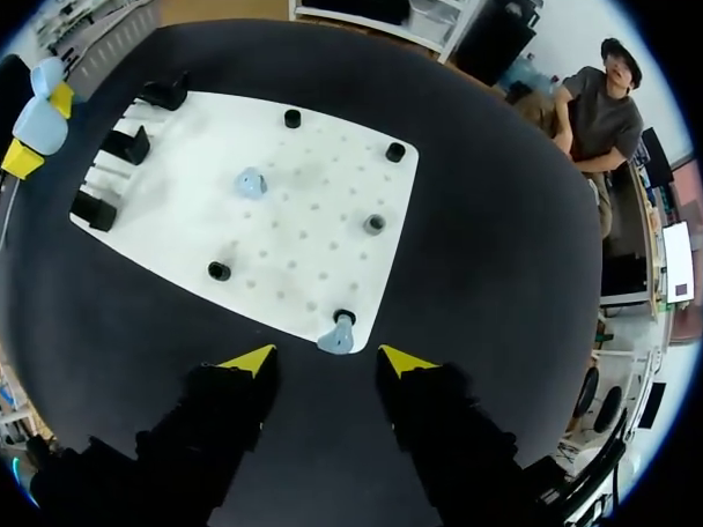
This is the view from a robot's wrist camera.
[request] Where along the depth axis is the pale blue earbud at pixel <338, 334>, counting from the camera?
[reply] 116 mm.
[request] Say the depth of point <319, 303>.
[reply] 149 mm.
[request] what depth is point <364, 229> at
[reply] 160 mm.
[request] What's the range from the camera to point <502, 185>?
[reply] 196 mm.
[request] Looking at this photo, what's the depth of point <382, 205>?
[reply] 165 mm.
[request] Say the depth of point <221, 362>.
[reply] 135 mm.
